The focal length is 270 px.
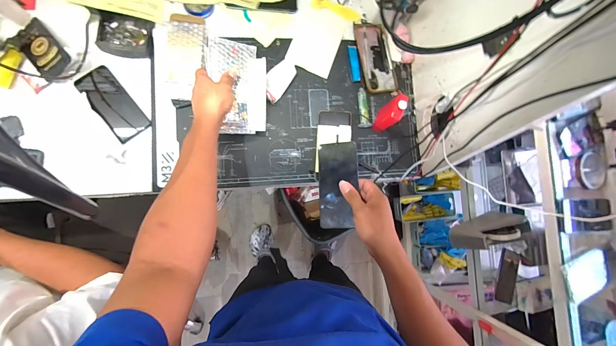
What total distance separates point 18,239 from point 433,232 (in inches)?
44.68

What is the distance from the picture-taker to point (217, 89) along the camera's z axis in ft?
1.524

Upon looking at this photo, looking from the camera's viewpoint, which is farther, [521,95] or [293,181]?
[293,181]

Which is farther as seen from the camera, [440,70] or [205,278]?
[205,278]

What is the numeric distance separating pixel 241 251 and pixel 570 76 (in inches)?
50.15

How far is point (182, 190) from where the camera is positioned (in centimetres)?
36.7

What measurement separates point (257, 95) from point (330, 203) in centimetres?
27.0

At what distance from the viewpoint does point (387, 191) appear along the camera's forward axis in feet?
4.460

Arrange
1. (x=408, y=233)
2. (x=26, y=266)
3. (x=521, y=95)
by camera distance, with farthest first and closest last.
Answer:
(x=408, y=233) → (x=26, y=266) → (x=521, y=95)

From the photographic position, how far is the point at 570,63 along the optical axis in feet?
1.023

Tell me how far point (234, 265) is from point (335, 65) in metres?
1.048

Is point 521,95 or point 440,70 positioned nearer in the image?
point 521,95

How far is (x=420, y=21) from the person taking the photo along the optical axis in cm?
59.1

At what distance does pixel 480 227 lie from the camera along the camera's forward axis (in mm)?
761

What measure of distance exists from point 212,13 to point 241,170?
0.353 metres

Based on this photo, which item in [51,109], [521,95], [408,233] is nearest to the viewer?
[521,95]

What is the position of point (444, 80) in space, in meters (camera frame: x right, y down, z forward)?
(0.273, -0.186, 0.533)

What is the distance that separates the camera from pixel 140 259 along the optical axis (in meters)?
0.309

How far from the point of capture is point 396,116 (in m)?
0.534

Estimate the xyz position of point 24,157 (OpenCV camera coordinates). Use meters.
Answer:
(-0.371, -0.021, 0.348)

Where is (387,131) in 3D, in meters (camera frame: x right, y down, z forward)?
(0.187, -0.097, 0.625)

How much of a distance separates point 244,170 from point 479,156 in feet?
3.330

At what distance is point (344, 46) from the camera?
62.4 centimetres
